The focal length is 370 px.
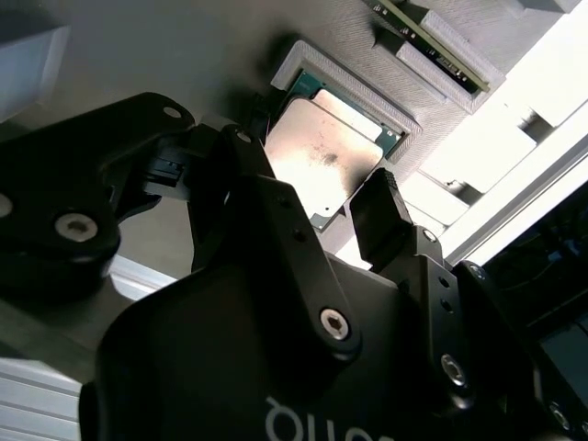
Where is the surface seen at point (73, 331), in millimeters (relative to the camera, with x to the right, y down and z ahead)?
(-37, 19, 61)

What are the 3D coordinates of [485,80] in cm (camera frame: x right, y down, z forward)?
(6.1, -4.4, 11.5)

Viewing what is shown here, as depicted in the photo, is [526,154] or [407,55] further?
[526,154]

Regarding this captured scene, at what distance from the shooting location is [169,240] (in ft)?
0.588

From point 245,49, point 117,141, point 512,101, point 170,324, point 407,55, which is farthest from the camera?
point 512,101

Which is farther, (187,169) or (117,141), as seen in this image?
(187,169)

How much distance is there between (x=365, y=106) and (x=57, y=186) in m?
0.101

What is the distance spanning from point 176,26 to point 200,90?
2.3 centimetres

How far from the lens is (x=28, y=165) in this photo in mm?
70

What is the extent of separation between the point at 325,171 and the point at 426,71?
0.050 m

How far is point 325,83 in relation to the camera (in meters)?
0.127

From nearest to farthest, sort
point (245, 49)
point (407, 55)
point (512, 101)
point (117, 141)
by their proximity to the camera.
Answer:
point (117, 141), point (407, 55), point (245, 49), point (512, 101)

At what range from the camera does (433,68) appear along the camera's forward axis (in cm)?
11.1

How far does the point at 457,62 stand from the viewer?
10.8 cm

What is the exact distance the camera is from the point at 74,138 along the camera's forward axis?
8.2 centimetres

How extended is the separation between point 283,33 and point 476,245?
145mm

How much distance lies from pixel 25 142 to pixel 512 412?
0.407ft

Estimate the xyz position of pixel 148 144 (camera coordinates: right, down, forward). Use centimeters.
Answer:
(-3.8, -2.0, 9.5)

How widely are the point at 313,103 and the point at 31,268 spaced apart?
3.86 inches

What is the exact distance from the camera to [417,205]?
7.10 inches

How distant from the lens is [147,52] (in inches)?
5.10

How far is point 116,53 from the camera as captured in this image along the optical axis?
0.129 metres

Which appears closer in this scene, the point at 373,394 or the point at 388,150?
the point at 373,394
